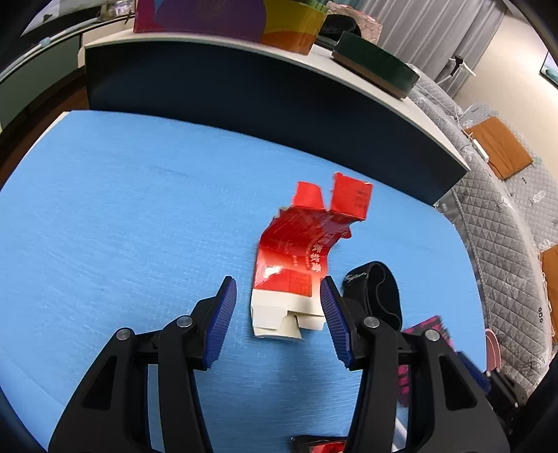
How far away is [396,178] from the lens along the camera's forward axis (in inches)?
10.47

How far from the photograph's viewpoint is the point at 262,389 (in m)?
0.11

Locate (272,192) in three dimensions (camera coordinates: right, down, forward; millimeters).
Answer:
(-6, -31, 194)

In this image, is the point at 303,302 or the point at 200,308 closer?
the point at 200,308

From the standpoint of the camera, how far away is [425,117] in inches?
11.66

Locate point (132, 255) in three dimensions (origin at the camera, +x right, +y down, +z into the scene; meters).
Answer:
(-0.101, 0.020, 0.122)

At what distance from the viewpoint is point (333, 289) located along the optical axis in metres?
0.10

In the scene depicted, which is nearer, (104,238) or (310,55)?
(104,238)

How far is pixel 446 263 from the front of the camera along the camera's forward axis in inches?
9.26

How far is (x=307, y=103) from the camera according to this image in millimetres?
200

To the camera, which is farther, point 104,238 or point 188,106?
point 188,106

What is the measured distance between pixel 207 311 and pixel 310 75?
21.7 cm

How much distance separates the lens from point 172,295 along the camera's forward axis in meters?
0.12

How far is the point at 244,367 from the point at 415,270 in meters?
0.20

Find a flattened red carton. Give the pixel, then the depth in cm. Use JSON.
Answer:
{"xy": [296, 251], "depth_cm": 15.3}

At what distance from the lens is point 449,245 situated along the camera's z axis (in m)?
0.26

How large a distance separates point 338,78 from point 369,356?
0.23 metres

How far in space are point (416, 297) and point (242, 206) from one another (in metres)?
0.20
